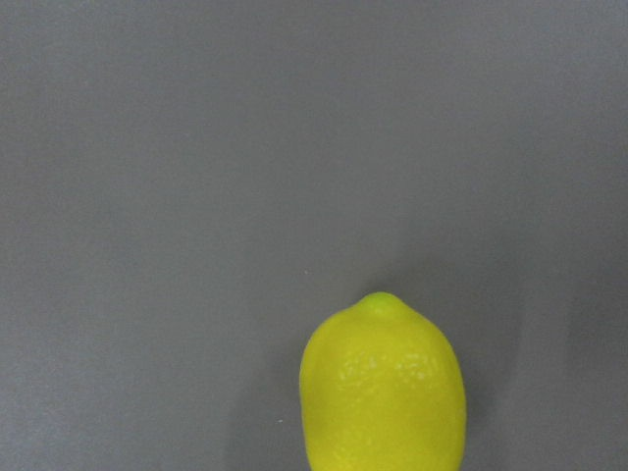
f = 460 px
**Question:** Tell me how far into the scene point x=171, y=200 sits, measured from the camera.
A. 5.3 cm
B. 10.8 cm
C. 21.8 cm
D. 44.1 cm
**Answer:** C. 21.8 cm

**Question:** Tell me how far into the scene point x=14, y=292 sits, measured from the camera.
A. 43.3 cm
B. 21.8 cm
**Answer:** B. 21.8 cm

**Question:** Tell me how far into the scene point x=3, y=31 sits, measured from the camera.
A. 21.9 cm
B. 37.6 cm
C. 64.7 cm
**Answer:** A. 21.9 cm

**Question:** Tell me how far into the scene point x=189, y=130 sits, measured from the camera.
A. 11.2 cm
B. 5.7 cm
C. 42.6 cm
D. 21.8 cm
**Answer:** D. 21.8 cm

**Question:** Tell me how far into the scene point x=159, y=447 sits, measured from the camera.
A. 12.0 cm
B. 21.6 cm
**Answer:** B. 21.6 cm

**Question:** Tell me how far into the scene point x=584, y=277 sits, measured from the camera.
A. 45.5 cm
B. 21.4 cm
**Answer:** B. 21.4 cm

